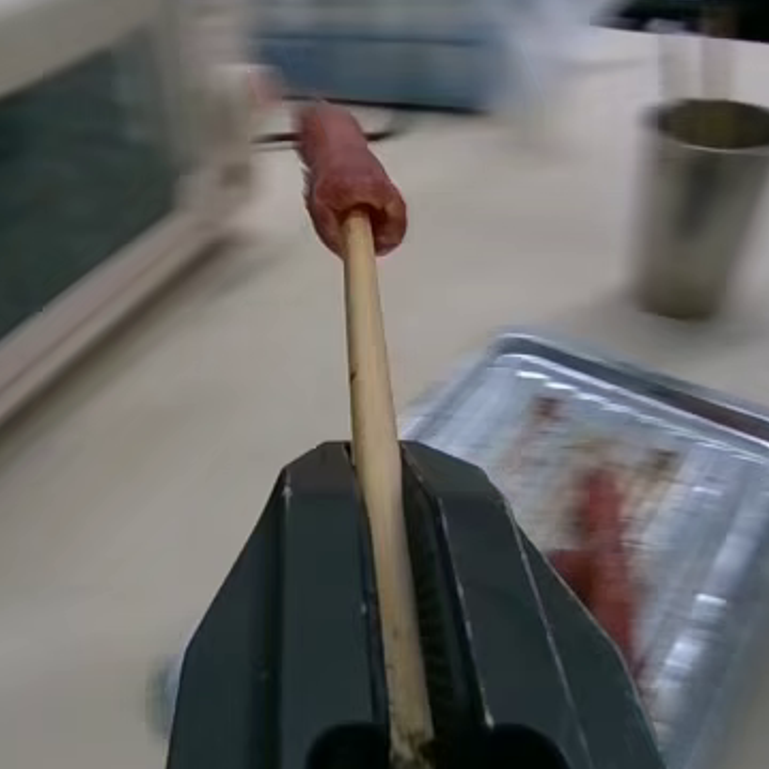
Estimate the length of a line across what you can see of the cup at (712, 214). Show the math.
Physical size: about 9.6 cm
Edges: (704, 316), (722, 101)
Size in pixels = sqrt((722 - 704)^2 + (316 - 101)^2) = 216 px
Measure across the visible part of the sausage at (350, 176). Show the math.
Physical size: about 1.4 cm
Edges: (306, 198), (379, 162)
Size in pixels = sqrt((379 - 306)^2 + (198 - 162)^2) = 81 px
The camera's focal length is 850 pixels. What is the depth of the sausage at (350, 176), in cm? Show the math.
Depth = focal length * physical size / size in pixels = 850 * 1.4 / 81 = 14.7 cm
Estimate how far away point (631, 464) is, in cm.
30.7
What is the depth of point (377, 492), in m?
0.086
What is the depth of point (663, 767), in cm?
5.8
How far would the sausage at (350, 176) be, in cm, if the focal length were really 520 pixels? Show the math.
Depth = focal length * physical size / size in pixels = 520 * 1.4 / 81 = 9.0 cm
